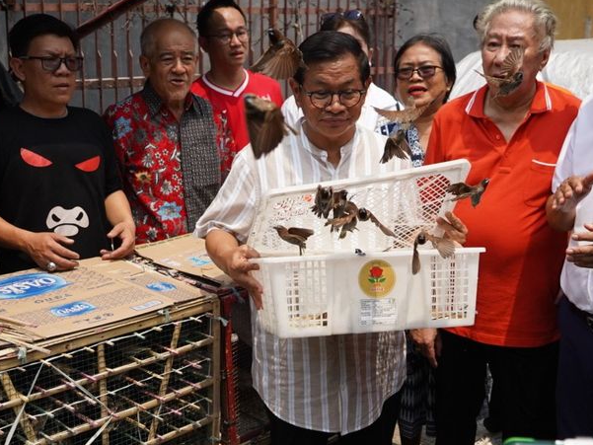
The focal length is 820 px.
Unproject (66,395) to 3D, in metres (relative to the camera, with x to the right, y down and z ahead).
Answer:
(-0.76, 0.57, 2.72)

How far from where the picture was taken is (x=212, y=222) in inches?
116

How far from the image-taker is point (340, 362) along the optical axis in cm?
296

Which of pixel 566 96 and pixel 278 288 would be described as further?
pixel 566 96

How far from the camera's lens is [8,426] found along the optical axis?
8.55 feet

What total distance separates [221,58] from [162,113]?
59cm

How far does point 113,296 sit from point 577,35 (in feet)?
35.8

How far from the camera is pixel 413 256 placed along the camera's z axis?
2.56 metres

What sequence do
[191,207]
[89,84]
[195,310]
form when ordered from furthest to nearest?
[89,84]
[191,207]
[195,310]

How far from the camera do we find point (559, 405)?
9.99 feet

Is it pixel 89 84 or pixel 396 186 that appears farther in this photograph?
pixel 89 84

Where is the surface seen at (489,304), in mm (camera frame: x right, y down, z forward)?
(760, 321, 3181)

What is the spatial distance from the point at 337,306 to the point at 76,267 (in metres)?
1.20

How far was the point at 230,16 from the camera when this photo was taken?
4.35 m

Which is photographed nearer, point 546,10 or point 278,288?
point 278,288

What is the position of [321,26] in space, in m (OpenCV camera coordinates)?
(0.16, -1.23, 5.19)

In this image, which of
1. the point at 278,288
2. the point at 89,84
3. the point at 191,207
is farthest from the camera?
the point at 89,84

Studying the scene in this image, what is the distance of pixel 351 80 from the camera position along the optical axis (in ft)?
9.16

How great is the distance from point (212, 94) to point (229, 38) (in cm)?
30

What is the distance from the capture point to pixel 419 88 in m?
4.16

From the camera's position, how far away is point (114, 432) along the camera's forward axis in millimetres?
2896

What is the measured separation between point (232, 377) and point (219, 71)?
191 cm

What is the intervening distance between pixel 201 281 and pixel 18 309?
2.30 ft
